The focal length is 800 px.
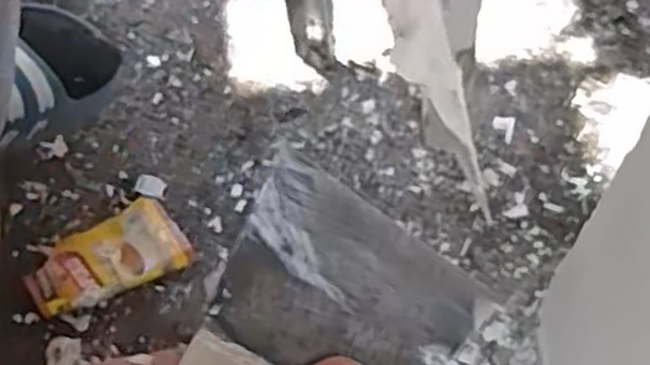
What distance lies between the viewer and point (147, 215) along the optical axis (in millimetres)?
629

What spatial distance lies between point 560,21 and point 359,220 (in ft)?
1.424

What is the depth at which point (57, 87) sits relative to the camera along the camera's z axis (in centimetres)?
59.1

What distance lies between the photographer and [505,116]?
2.099ft

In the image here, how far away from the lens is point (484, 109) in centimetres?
65.0

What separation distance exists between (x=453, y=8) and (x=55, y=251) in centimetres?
34.7

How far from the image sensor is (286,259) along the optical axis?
31.1 cm

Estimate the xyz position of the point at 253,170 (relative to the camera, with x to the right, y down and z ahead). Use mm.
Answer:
(-57, -9, 651)

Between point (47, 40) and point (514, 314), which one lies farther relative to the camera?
point (47, 40)

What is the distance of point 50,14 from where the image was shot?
0.627m

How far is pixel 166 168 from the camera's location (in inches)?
26.00

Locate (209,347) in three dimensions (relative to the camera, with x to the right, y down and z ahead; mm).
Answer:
(-44, 63, 303)

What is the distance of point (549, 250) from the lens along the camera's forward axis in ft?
1.901

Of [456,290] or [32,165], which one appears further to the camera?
[32,165]

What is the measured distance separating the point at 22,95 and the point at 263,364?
1.128ft

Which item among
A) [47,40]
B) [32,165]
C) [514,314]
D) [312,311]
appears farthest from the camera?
[32,165]

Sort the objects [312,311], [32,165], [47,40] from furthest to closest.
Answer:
[32,165]
[47,40]
[312,311]

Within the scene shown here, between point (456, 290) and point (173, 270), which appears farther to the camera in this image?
point (173, 270)

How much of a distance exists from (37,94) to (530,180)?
36.4 cm

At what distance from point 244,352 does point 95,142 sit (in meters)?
0.413

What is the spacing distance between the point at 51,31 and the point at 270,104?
17.5 cm

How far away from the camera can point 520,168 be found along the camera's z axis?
61.7 cm

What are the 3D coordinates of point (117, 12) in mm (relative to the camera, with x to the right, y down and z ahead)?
(-182, -148, 730)
